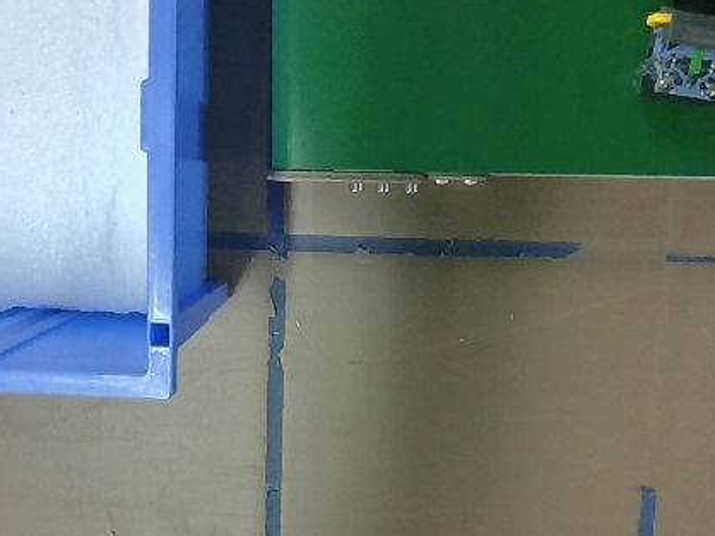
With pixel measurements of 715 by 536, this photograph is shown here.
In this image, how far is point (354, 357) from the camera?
49.2 centimetres

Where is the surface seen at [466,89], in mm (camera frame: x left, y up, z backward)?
(-55, 90, -404)

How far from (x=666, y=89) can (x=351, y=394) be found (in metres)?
0.249

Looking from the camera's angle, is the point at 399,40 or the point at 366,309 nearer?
the point at 399,40

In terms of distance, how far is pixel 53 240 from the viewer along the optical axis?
45.3cm

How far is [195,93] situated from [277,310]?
5.44 inches

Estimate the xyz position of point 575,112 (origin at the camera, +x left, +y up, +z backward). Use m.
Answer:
(-0.110, 0.079, -0.405)

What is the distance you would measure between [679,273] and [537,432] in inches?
5.16

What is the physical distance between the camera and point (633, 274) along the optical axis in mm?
486

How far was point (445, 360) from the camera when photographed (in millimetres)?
492

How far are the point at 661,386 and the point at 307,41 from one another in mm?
299

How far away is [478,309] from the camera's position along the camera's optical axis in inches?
19.24

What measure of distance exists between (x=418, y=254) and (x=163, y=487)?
0.721 ft

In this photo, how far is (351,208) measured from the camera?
482 mm

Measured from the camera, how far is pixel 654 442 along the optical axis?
0.498 metres

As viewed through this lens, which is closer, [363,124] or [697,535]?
[363,124]

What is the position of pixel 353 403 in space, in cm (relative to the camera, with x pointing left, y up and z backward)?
(0.3, -8.5, -49.6)

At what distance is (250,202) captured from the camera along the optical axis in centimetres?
48.2

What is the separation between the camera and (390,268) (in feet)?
1.596

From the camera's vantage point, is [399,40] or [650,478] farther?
[650,478]

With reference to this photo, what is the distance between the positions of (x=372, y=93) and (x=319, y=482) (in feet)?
0.809
